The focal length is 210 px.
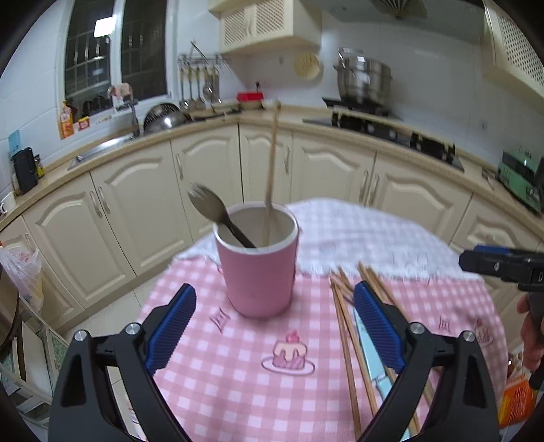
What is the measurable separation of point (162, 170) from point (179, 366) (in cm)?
96.8

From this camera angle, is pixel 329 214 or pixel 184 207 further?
pixel 184 207

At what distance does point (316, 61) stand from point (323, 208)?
129.8cm

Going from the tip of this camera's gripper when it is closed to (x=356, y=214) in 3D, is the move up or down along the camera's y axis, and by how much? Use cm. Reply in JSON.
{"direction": "up", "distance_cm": 6.1}

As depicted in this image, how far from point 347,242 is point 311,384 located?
0.234 m

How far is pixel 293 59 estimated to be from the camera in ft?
3.934

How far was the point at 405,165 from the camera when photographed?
2.051 ft

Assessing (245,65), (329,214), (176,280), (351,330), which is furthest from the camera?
(245,65)

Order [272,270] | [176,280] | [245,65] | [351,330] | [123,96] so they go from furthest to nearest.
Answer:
[245,65]
[123,96]
[176,280]
[351,330]
[272,270]

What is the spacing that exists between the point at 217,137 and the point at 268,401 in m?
1.177

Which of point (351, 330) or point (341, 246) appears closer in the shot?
point (351, 330)

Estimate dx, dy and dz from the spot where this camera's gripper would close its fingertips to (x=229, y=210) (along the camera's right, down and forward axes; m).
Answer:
(-0.047, -0.053, 0.087)

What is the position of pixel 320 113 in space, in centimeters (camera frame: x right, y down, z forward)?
(31.6, -77.1, 124.6)

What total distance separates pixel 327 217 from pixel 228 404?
13.68 inches

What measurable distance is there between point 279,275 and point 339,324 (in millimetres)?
102

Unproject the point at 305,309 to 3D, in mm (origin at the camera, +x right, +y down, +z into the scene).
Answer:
(38, 100, 242)

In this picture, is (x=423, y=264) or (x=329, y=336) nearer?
(x=329, y=336)

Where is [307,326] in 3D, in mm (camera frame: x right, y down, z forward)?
(39, 115, 221)

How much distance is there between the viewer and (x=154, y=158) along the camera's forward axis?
85.0 cm

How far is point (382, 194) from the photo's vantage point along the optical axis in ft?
2.443

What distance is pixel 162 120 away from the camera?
93.7 cm

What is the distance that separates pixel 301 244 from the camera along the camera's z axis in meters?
0.334

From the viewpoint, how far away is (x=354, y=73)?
0.717m

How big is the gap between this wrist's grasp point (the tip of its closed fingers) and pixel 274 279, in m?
0.066

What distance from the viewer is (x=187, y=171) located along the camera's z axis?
3.355 feet

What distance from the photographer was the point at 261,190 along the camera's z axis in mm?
1264

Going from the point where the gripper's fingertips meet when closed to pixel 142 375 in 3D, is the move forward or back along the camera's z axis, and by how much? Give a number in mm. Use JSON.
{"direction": "back", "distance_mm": 88}
